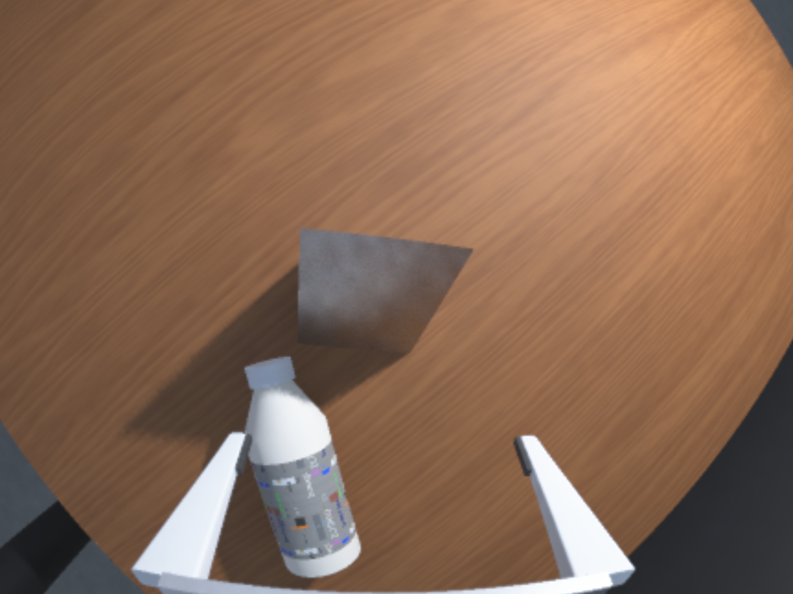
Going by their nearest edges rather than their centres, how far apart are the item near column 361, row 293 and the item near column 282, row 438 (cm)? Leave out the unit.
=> 1.7
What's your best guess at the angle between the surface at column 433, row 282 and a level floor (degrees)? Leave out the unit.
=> 62
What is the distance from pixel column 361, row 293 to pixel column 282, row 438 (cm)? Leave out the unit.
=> 9.6
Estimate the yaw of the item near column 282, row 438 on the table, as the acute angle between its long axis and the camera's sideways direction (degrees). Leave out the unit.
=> 78
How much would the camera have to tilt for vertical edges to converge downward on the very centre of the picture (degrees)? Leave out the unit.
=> 11
